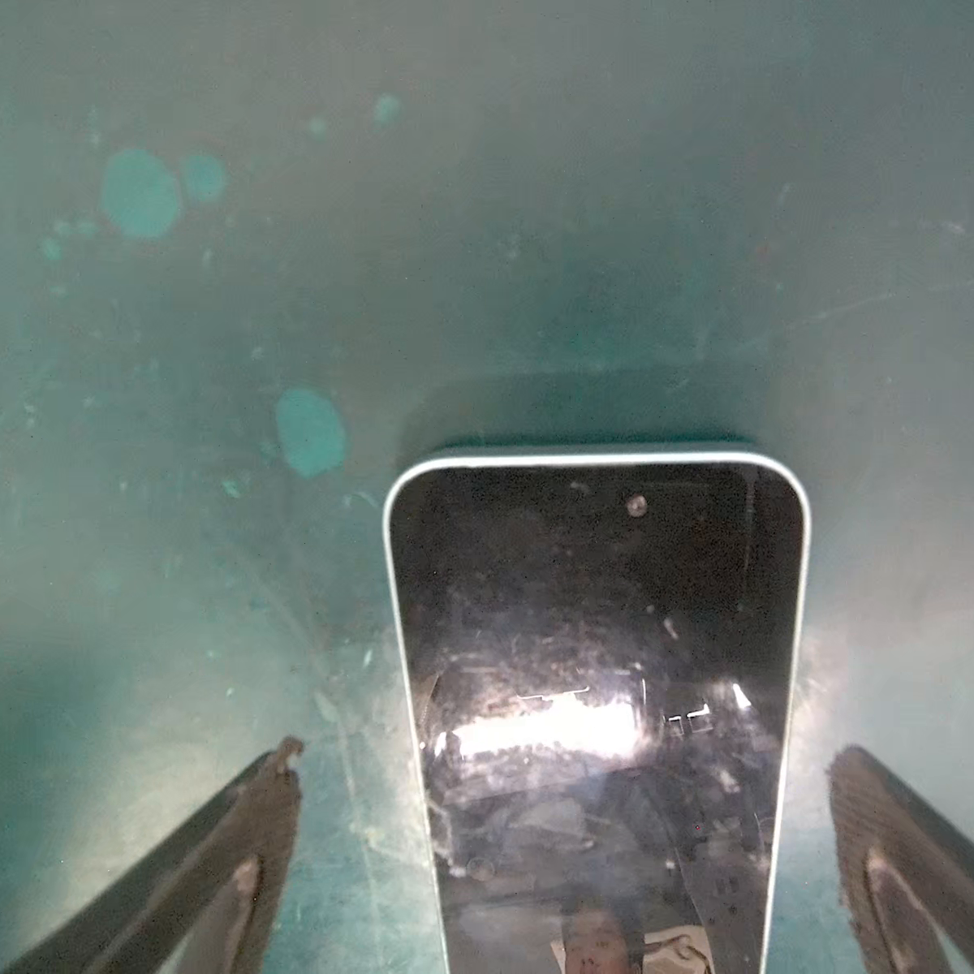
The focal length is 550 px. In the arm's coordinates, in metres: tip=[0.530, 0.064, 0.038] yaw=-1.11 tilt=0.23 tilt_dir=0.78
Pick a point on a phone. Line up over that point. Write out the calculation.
Phone: at (595, 674)
Spot straight below the gripper: (562, 741)
Offset right in the image: about 0.006 m
Offset up in the image: about 0.014 m
Image right, in the arm's axes = (cos(yaw), sin(yaw)) = (cos(-1.11), sin(-1.11)) = (0.445, -0.896)
Image up, in the arm's axes = (-sin(yaw), cos(yaw)) = (0.896, 0.445)
Move = offset right * image right + offset up * image up = 0.006 * (0.445, -0.896) + 0.014 * (0.896, 0.445) = (0.015, 0.001) m
Target = tip + move = (0.530, 0.064) + (0.015, 0.001) = (0.545, 0.065) m
Distance to move = sqrt(0.015^2 + 0.001^2) = 0.015 m
Lined up before the move (within 0.02 m)? 0.015 < 0.02, so yes
